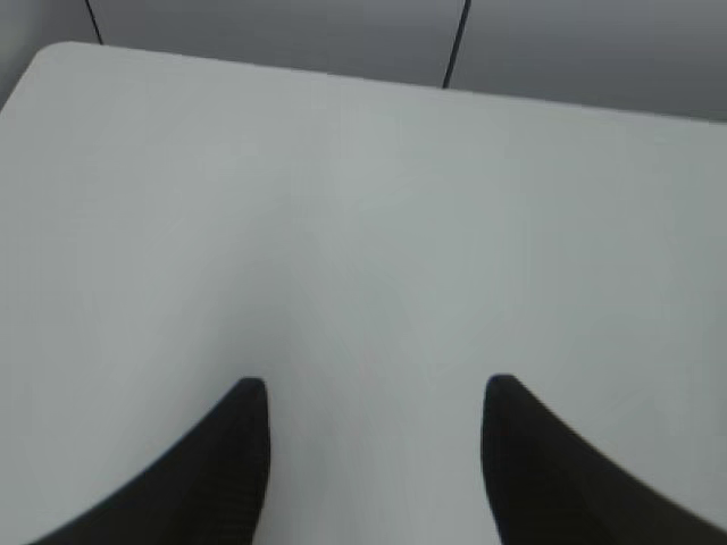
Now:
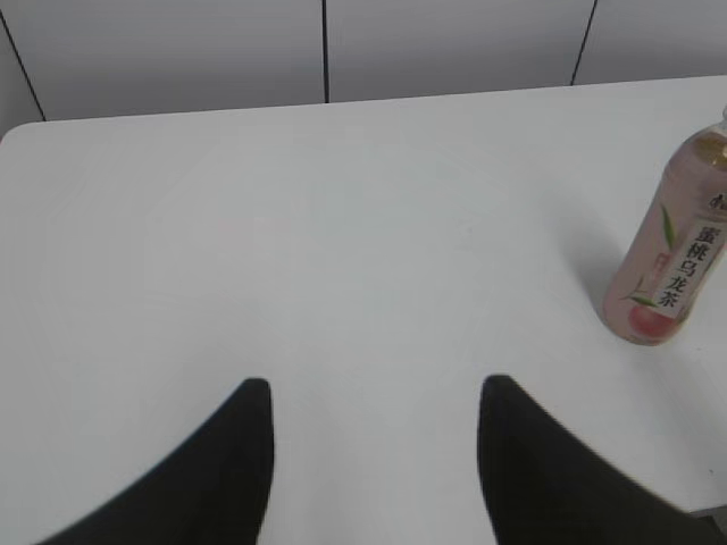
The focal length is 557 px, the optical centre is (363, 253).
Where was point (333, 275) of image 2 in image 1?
[402, 394]
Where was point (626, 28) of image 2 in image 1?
out of view
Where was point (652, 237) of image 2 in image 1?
out of view
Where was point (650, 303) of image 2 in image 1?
out of view
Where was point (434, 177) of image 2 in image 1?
[568, 251]
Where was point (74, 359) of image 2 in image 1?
[45, 455]
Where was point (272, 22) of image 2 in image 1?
out of view
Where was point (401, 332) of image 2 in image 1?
[478, 523]
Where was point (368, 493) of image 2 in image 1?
out of view
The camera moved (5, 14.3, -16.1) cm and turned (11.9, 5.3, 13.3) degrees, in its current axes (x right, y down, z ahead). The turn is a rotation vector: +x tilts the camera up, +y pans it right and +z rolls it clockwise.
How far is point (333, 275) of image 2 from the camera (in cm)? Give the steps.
In image 1: (402, 394)
Lens distortion: small
Without the rotation = (402, 394) rotated by (-11.9, -5.3, -13.3) degrees = (399, 516)
Disparity in y = 516 - 275 = 241 px
Pixels from centre = 516 - 253 = 263 px
Depth = (focal length * move down - pixels from centre * move ahead) / disparity = (557 * 14.3 - 263 * (-16.1)) / 241 = (7965.1 - (-4234.3)) / 241 = 12199.4 / 241 = 50.6 cm
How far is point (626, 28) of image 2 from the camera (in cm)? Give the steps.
In image 1: out of view, so can't triangulate
Depth ~ 79.7 cm
